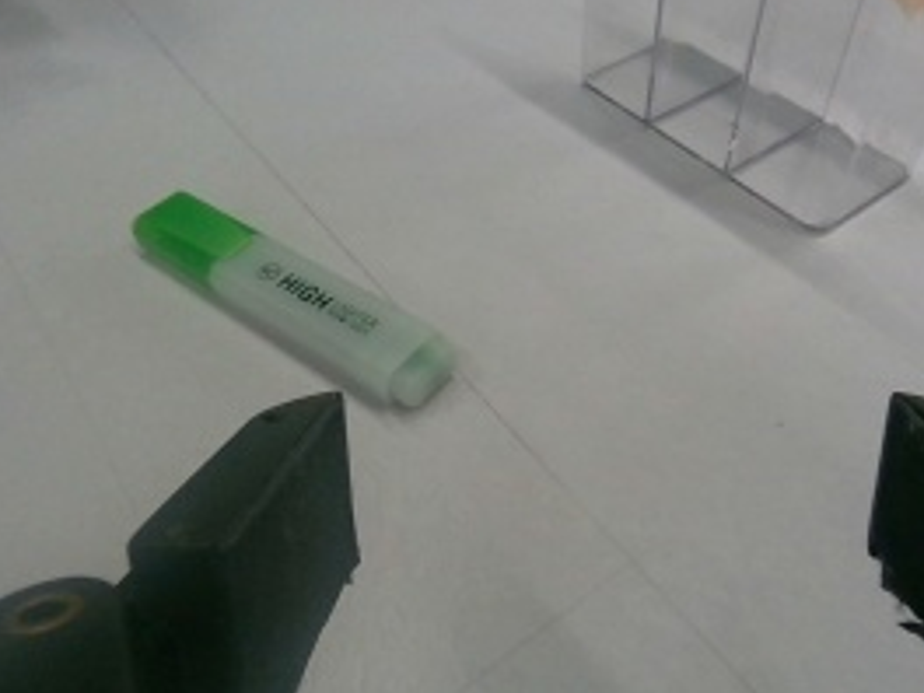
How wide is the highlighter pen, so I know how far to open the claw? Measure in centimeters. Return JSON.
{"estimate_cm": 2.3}

